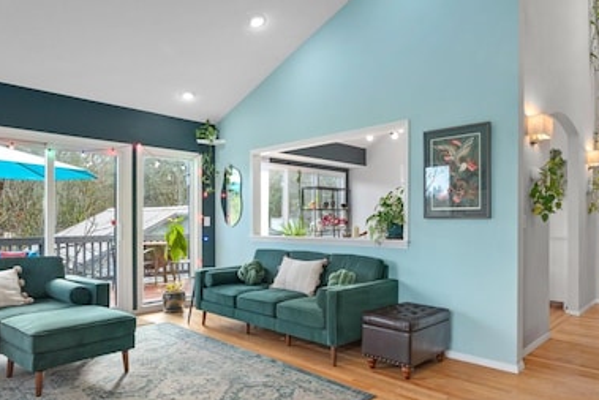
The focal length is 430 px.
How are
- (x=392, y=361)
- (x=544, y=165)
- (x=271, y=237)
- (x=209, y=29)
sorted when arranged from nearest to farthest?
(x=392, y=361), (x=544, y=165), (x=209, y=29), (x=271, y=237)

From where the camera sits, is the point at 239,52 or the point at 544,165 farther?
the point at 239,52

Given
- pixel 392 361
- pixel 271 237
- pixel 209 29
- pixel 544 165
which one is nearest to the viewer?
pixel 392 361

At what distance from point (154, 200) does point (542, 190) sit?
478 centimetres

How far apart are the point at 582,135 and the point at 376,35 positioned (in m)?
3.04

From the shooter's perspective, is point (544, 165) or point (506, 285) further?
point (544, 165)

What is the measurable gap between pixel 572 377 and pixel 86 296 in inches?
161

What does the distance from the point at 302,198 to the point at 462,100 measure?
5443 millimetres

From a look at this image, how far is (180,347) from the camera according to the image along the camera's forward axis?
420cm

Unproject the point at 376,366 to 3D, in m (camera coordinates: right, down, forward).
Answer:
(0.65, 1.37, 3.42)

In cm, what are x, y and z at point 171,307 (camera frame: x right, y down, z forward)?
(-161, 141, 579)

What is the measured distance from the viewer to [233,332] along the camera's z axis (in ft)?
15.4

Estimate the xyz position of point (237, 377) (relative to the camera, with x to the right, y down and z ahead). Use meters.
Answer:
(-0.46, 1.37, 3.33)

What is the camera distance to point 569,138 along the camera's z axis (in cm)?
505

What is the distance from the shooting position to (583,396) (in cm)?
262

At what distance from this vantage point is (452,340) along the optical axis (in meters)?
3.52

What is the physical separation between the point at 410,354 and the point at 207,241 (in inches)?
161

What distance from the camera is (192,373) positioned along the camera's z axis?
136 inches

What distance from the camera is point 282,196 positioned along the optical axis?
8588 millimetres

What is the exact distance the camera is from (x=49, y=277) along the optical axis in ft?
14.6

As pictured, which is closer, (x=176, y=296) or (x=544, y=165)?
(x=544, y=165)

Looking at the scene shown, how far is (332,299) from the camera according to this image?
3483 millimetres

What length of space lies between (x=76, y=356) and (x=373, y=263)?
2.49m
